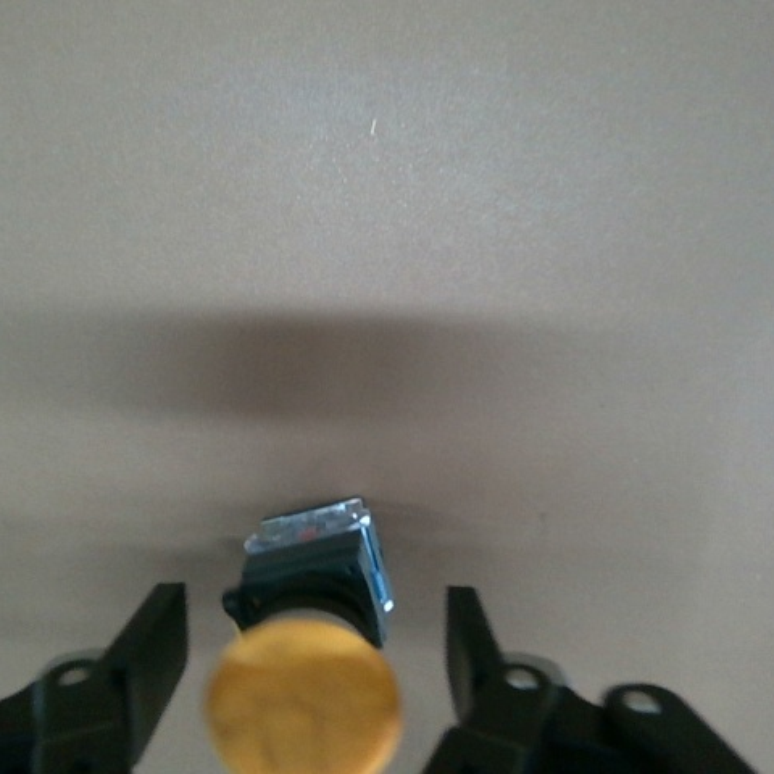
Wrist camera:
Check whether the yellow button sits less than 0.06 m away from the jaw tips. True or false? true
